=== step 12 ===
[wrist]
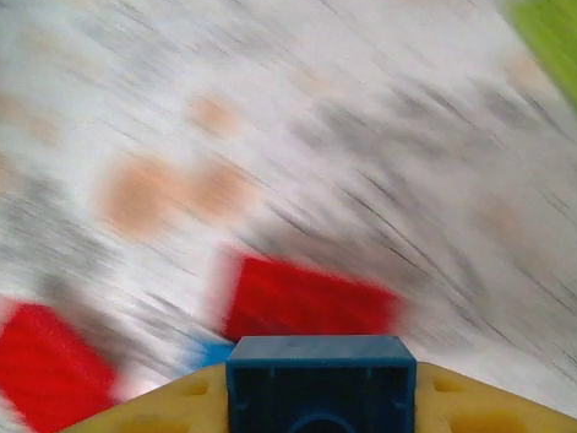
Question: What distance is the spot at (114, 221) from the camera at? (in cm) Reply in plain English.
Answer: The distance from the camera to the spot at (114, 221) is 23.4 centimetres.

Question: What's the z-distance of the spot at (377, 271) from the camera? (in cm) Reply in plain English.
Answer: Along the camera's viewing axis, the spot at (377, 271) is 18.6 centimetres out.

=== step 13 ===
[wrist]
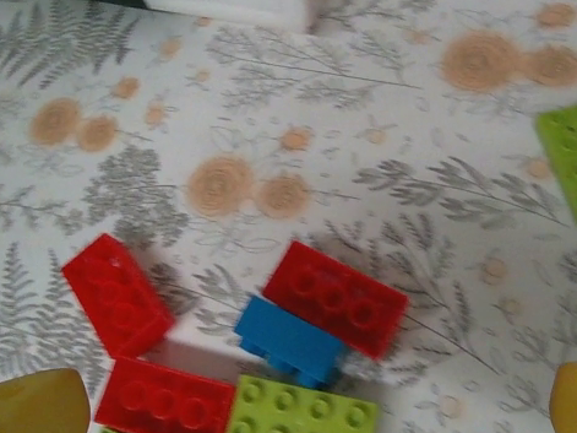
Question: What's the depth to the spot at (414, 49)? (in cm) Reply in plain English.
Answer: The estimated depth of the spot at (414, 49) from the camera is 29.5 centimetres.

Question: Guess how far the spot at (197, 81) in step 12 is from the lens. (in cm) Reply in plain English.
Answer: From the lens, the spot at (197, 81) in step 12 is about 23.6 centimetres away.

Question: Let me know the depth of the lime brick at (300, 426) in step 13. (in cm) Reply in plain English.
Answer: Measured from the camera, the lime brick at (300, 426) in step 13 is 20.7 centimetres away.

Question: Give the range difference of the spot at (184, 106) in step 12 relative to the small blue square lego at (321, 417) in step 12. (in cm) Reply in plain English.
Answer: Depth-wise, the spot at (184, 106) in step 12 exceeds the small blue square lego at (321, 417) in step 12 by 16.2 centimetres.

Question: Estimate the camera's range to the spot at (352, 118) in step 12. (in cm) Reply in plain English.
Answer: The range from the camera to the spot at (352, 118) in step 12 is 20.4 centimetres.

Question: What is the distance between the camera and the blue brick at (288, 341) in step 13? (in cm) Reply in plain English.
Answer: The blue brick at (288, 341) in step 13 appears at a camera distance of 21.2 centimetres.

